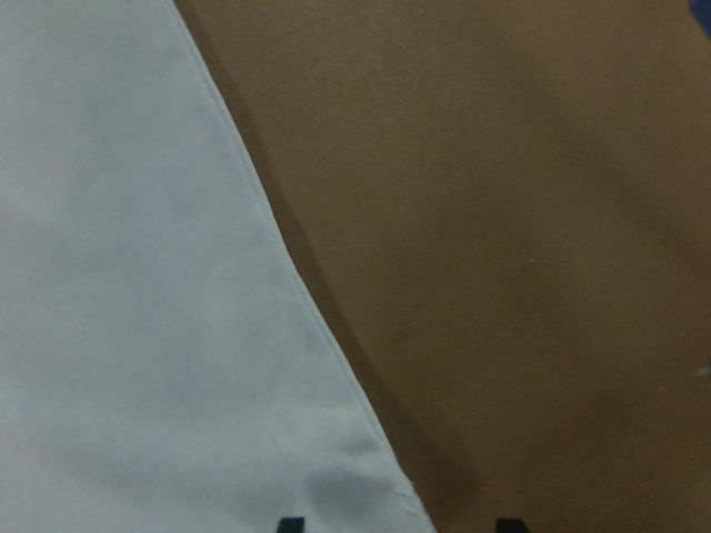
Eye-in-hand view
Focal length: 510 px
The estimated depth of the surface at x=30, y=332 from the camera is 18.3 cm.
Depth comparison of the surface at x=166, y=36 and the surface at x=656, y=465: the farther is the surface at x=166, y=36.
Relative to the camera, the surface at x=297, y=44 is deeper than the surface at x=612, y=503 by 2.7 cm.
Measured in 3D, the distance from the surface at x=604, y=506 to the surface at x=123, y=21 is 23.4 cm.
